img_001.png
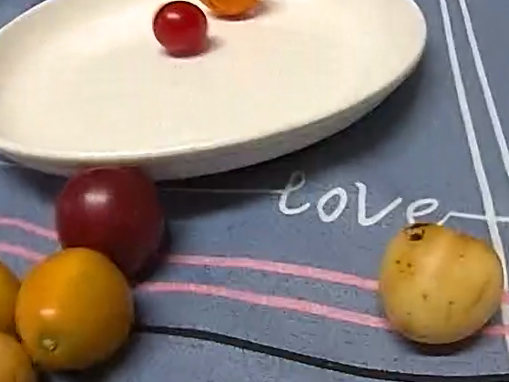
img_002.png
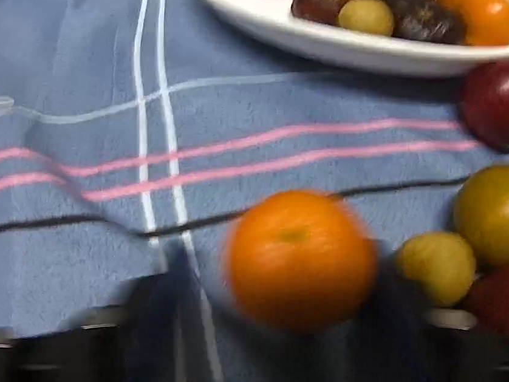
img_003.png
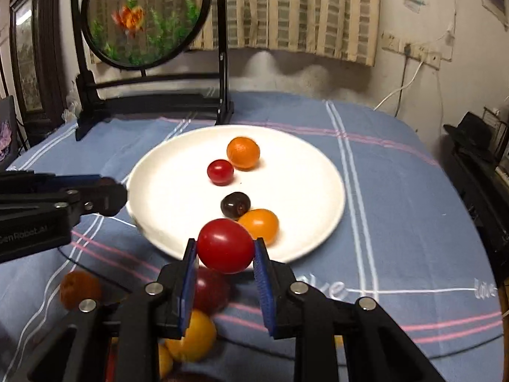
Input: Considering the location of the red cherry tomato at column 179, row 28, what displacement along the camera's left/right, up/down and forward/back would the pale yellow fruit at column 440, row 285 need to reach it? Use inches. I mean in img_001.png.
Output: 4 inches to the left; 5 inches up; 5 inches forward
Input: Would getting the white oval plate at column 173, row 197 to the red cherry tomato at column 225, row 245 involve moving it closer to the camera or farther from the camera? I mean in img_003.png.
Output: Closer
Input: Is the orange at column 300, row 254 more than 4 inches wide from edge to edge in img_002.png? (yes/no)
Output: No
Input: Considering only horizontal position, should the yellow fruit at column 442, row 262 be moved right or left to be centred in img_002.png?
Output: Left
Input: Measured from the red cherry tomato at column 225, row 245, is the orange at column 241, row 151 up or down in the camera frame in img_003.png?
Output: Up
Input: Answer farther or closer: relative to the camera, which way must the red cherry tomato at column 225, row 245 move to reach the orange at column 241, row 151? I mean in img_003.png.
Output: Farther
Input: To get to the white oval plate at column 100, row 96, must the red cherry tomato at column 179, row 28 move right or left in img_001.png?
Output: Left
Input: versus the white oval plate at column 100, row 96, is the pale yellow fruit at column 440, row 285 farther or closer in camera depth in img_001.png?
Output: Closer
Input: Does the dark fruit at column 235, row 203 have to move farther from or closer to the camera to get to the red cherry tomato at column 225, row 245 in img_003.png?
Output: Closer
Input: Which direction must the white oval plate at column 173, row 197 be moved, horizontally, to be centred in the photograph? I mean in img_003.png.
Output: Right
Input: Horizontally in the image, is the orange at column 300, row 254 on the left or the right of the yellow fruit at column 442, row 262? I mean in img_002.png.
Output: Left
